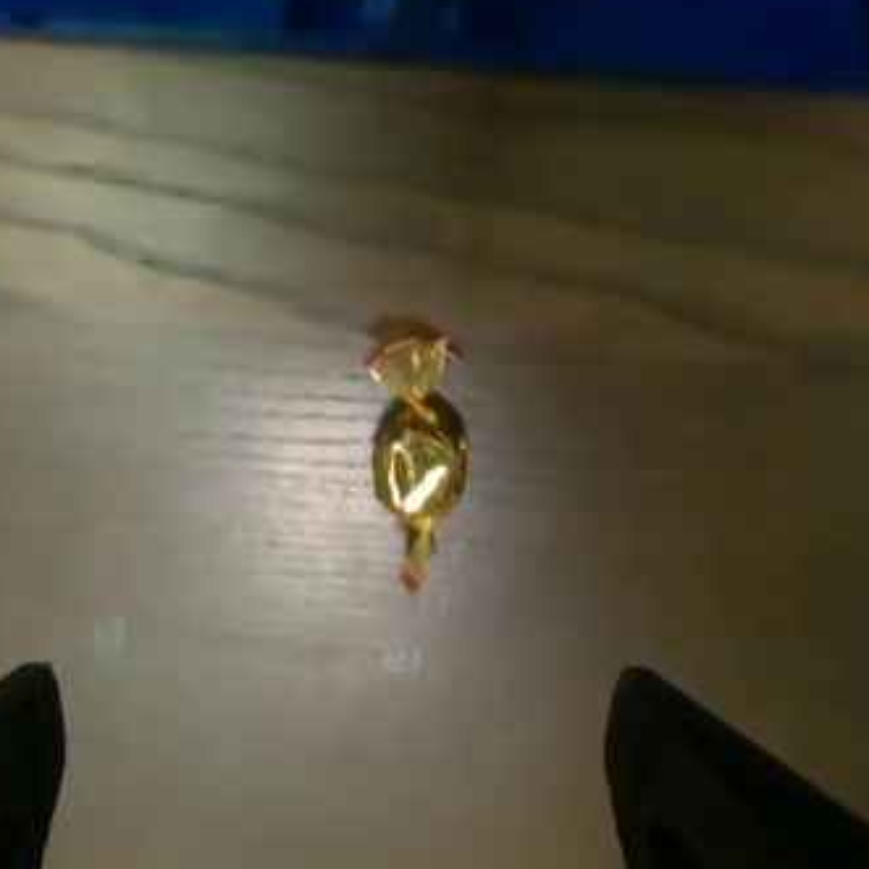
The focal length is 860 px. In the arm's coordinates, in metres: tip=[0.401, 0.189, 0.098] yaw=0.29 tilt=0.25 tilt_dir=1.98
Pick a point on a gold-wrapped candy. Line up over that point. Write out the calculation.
Gold-wrapped candy: at (418, 458)
Where the gripper would land: (362, 420)
Error right in the picture ~ 0.013 m
Error up in the picture ~ -0.005 m
Picture right, in the arm's axes = (cos(yaw), sin(yaw)) = (cos(0.29), sin(0.29)) = (0.958, 0.286)
Picture up, in the arm's axes = (-sin(yaw), cos(yaw)) = (-0.286, 0.958)
Move = error right * picture right + error up * picture up = 0.013 * (0.958, 0.286) + (-0.005) * (-0.286, 0.958) = (0.014, -0.001) m
New position = tip + move = (0.401, 0.189) + (0.014, -0.001) = (0.415, 0.188) m
Distance to move = sqrt(0.014**2 + (-0.001)**2) = 0.014 m
Already lined up (within 0.02 m)? 0.014 < 0.02, so yes
